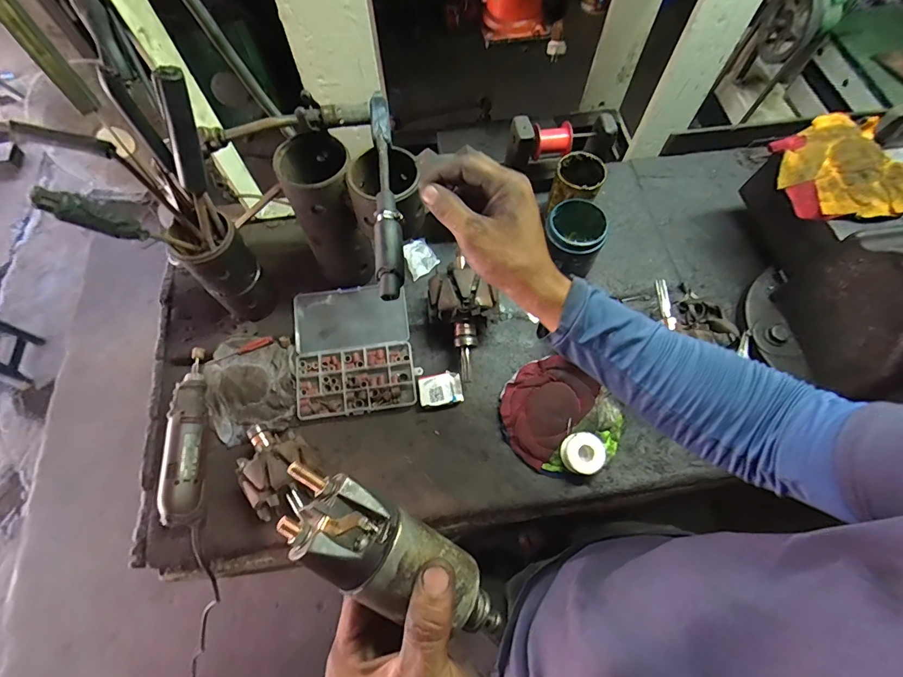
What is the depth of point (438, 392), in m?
0.609
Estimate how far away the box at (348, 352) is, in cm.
64.1
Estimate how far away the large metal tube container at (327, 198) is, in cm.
59.0
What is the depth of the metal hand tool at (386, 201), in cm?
46.4
